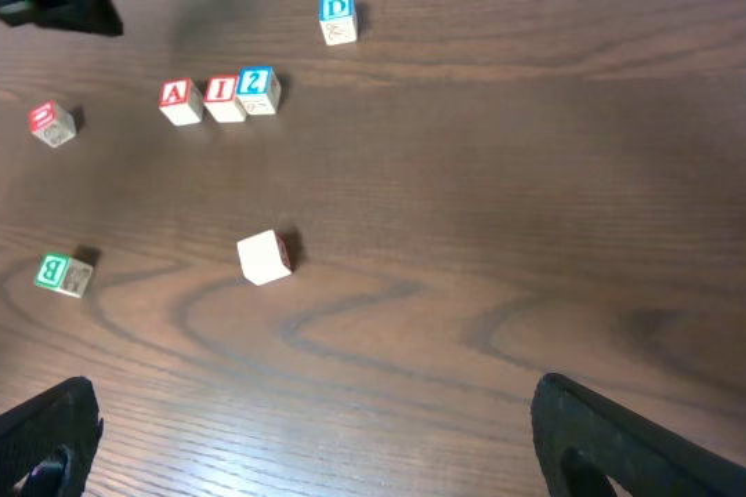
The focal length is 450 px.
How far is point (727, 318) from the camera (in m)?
0.274
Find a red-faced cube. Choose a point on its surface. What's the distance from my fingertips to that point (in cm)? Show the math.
Where the fingertips would meet: at (307, 410), depth ≈ 9.5 cm
Red-faced cube: at (50, 122), depth ≈ 45.3 cm
Forward = object depth − fingertip depth = 45.3 − 9.5 = 35.8 cm
Right of the fingertips ≈ -26.2 cm
Down from the fingertips ≈ -16.1 cm
Distance = √(forward² + right² + down²) = √(35.8² + (-26.2)² + (-16.1)²) = 47.2 cm
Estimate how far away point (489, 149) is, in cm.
35.1
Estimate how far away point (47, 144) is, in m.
0.486
